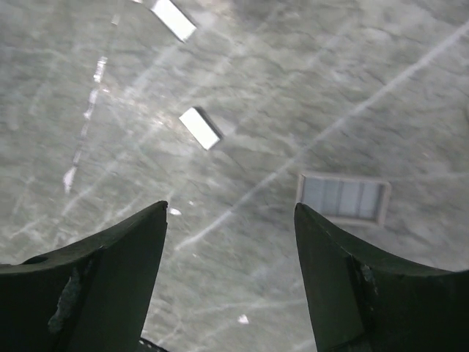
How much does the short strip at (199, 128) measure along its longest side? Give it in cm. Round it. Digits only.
3
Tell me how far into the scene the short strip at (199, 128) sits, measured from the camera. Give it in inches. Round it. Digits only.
8
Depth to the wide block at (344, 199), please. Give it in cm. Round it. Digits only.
19
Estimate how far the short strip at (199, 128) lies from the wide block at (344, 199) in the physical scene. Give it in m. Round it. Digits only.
0.11
